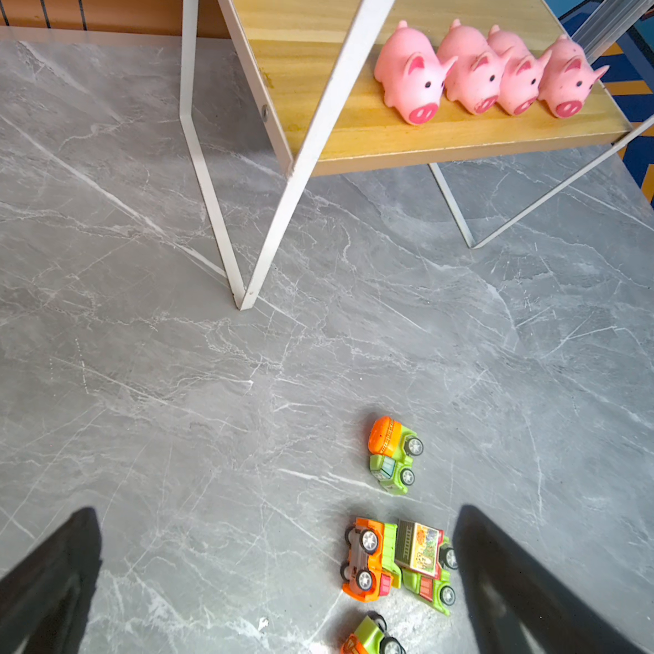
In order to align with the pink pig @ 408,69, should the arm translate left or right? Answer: right
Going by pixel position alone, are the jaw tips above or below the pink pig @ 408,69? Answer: below
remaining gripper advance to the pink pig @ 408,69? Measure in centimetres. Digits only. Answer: 16.2
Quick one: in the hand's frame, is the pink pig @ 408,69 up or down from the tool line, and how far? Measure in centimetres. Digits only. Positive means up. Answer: 10.8
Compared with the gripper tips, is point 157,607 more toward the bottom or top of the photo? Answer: bottom
